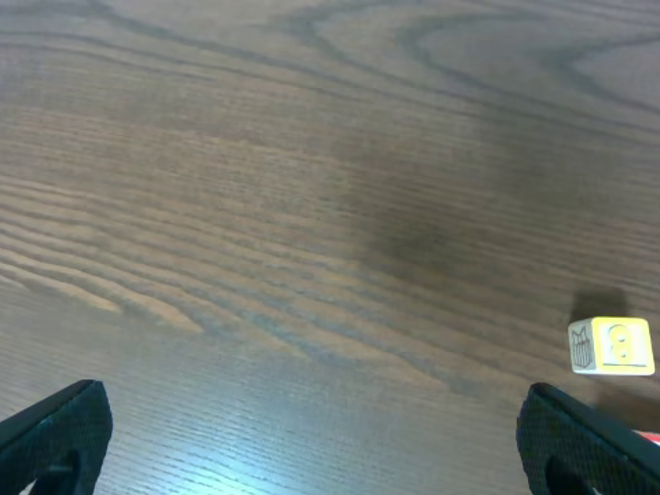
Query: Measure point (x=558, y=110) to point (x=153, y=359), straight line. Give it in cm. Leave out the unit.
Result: 32.9
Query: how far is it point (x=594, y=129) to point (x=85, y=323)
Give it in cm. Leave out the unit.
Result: 37.8
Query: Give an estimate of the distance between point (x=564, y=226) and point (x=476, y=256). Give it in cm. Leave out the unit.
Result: 6.2
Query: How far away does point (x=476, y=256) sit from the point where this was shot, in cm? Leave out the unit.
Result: 29.7
